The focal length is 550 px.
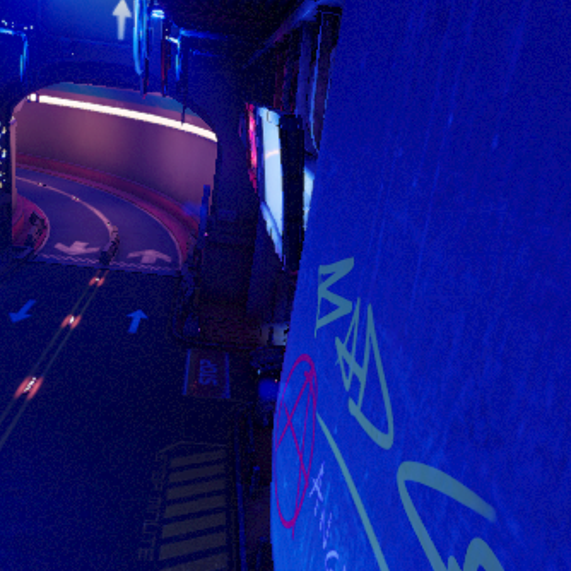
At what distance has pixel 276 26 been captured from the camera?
10491mm

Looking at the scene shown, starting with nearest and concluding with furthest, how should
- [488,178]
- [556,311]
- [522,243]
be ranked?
[556,311] < [522,243] < [488,178]

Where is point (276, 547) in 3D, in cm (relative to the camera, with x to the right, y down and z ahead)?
(-11, 230, 481)

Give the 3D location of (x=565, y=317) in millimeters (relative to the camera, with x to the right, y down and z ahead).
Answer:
(693, 81, 1463)

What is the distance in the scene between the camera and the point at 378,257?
2.94 meters

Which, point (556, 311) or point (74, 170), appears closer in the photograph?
point (556, 311)

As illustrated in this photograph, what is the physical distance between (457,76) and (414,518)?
1.74 metres

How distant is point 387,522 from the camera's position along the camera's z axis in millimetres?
2438

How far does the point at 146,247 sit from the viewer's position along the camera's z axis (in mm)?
39699

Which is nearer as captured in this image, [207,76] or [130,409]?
[130,409]

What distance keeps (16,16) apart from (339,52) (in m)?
27.4

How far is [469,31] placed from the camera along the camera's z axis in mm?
2182

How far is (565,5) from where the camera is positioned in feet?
5.28

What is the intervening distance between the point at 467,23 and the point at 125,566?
572 inches

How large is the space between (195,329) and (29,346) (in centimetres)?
753

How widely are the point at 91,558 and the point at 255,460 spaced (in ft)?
20.1

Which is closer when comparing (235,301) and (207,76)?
(207,76)

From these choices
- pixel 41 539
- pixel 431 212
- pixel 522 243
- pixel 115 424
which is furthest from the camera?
pixel 115 424

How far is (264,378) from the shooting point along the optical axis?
22.9 m

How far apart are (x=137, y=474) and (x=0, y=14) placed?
23.0 meters

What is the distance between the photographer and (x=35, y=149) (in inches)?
2530

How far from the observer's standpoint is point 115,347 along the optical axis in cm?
2407

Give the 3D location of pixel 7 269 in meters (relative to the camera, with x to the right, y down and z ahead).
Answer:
(-16.39, -0.94, 30.50)
